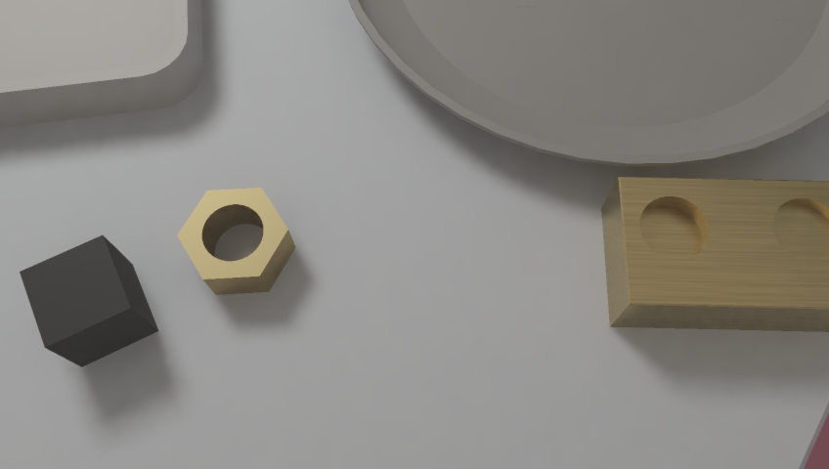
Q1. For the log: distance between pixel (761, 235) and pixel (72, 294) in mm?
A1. 216mm

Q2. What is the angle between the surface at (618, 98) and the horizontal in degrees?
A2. 0 degrees

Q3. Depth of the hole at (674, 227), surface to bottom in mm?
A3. 7mm

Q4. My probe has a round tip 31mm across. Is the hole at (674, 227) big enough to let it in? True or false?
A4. false

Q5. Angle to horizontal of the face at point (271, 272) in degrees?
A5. 90 degrees

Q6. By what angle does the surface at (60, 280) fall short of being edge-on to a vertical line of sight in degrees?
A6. 90 degrees

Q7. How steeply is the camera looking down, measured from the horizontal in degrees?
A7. 68 degrees

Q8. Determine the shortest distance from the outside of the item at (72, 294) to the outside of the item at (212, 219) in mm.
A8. 20mm

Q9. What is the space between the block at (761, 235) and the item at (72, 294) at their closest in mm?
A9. 153mm

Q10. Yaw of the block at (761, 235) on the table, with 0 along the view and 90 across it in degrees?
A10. 87 degrees

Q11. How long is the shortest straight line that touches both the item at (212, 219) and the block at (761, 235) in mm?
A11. 109mm

